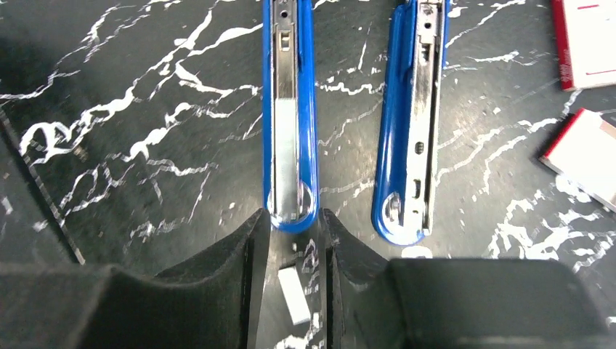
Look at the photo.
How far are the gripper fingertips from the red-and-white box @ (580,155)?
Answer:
~187 mm
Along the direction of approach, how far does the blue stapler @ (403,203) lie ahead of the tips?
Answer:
~22 mm
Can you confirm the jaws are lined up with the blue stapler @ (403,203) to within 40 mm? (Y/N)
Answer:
N
